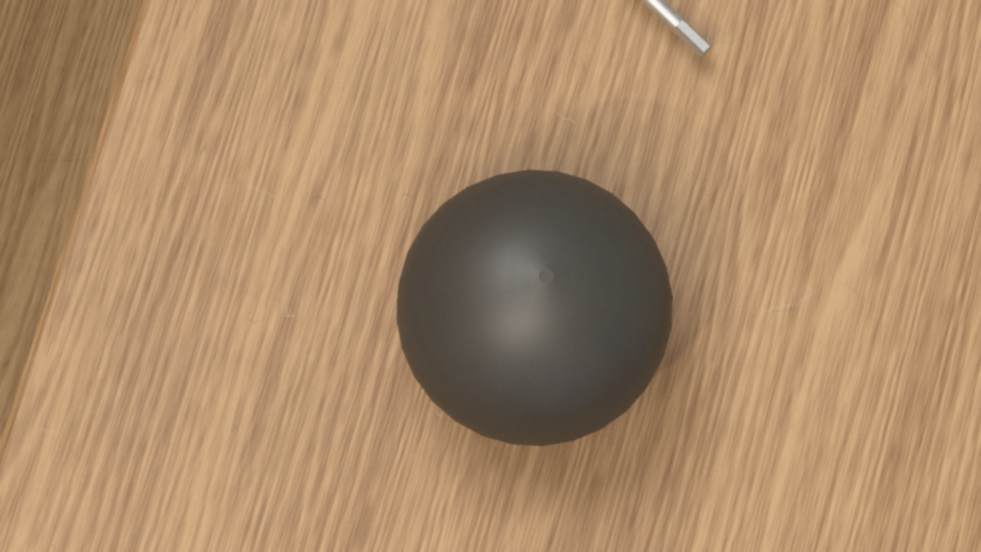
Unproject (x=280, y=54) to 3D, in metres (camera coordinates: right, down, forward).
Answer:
(-0.054, -0.057, 0.825)

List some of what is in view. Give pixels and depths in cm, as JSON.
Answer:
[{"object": "ball", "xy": [534, 307], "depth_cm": 74.7}]

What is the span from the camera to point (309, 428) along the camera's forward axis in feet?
2.64

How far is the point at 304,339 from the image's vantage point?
0.81 meters

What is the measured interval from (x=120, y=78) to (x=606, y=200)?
0.14 m

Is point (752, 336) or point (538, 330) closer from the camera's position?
point (538, 330)

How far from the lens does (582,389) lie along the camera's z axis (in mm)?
755

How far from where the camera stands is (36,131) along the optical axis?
60.61 inches

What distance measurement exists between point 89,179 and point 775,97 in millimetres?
177

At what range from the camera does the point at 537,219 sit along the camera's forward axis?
754 millimetres

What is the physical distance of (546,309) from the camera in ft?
2.45

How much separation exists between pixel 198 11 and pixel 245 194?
5.0 centimetres

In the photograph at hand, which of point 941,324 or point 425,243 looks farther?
point 941,324

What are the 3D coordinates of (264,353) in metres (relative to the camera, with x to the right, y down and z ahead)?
(-0.056, 0.019, 0.807)

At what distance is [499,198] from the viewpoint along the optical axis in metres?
0.76

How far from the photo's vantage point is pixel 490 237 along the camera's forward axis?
753 millimetres

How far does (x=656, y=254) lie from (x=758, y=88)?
81 millimetres
